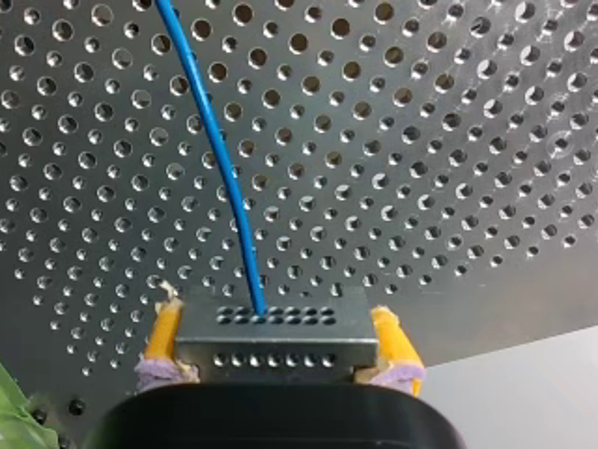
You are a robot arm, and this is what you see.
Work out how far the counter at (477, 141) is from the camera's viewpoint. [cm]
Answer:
29.0 centimeters
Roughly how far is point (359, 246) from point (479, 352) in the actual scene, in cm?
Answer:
11.3 centimeters
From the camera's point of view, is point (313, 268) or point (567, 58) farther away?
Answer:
point (313, 268)
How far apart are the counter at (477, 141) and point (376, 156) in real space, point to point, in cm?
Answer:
5.0 centimeters
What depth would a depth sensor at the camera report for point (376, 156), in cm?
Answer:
29.2 centimeters
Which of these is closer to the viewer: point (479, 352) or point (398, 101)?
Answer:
point (398, 101)
